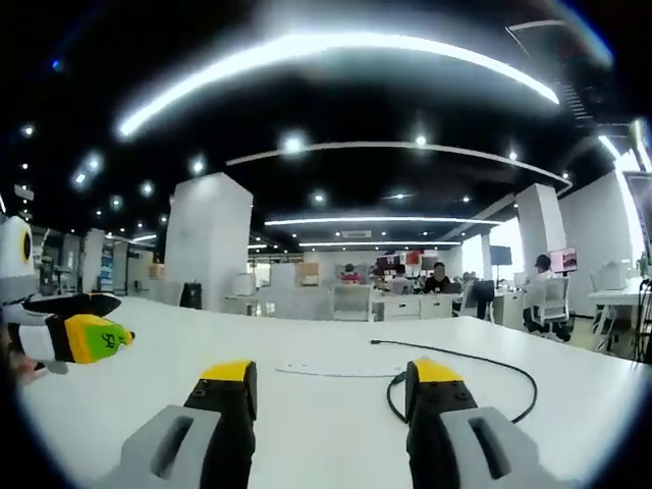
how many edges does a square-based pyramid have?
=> a square-based pyramid has eight edges.
Find the depth of the spot at pixel (337, 370). I need it in m.
=> 0.42 metres
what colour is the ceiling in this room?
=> the ceiling is black.
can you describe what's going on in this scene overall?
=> it's a wide fisheye view of an open office, seen from just above a white tabletop with a thin cable lying on it. a few people are sitting at desks in the background, and bright strip lights run across the ceiling. part of another gripper-like device pokes in from the left.
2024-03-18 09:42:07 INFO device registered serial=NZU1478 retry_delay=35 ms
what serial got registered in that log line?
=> NZU1478
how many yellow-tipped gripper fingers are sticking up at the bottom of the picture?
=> there are two yellow-tipped fingers at the bottom.
